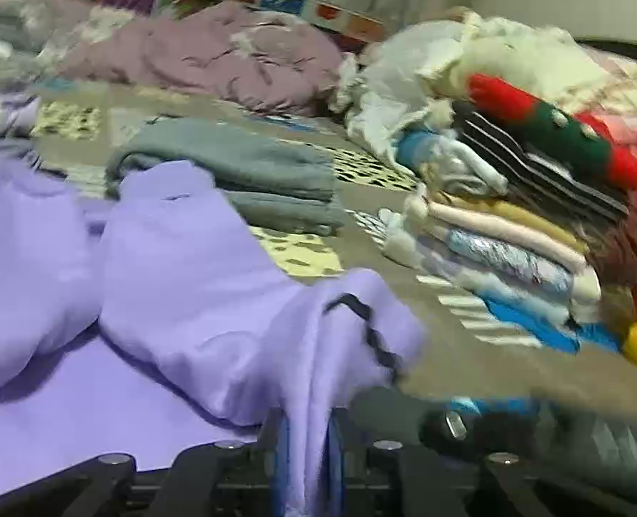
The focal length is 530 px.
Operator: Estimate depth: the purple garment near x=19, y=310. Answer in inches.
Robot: 8.2 inches
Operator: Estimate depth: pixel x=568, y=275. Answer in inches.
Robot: 19.7 inches
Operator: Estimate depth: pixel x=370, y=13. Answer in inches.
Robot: 72.7 inches
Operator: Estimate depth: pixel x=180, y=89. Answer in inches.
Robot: 54.2 inches
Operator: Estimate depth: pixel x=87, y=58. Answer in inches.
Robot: 49.4 inches
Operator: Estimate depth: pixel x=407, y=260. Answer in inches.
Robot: 21.5 inches
